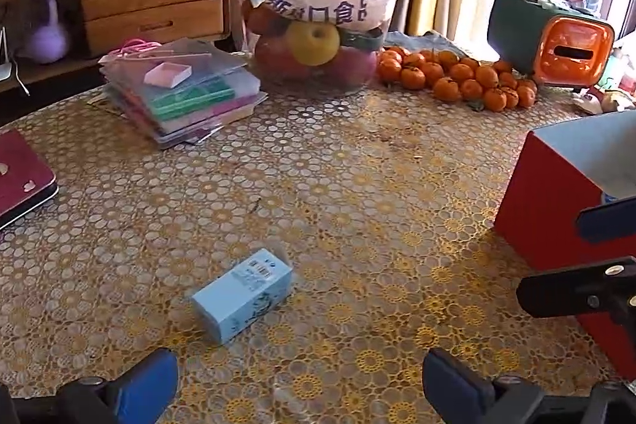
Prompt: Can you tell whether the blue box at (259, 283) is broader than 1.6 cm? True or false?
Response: True

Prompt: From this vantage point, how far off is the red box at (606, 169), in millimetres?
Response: Approximately 458 mm

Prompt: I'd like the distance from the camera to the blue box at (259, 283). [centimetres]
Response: Approximately 32.1 cm

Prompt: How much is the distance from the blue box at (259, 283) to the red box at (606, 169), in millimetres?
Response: Approximately 435 mm

